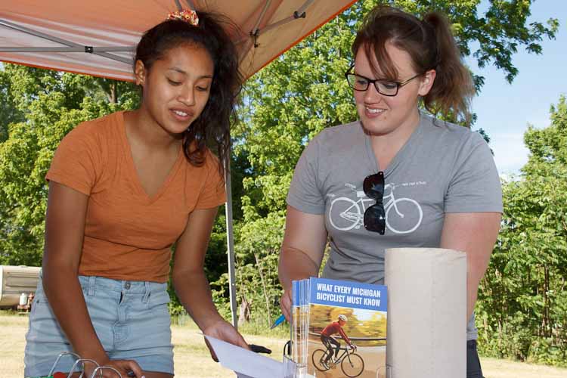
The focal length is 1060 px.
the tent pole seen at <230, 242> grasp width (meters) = 0.03
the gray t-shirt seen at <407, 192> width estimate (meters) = 0.49
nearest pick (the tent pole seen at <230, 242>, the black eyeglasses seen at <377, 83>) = black eyeglasses
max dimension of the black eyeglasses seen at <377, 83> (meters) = 0.15
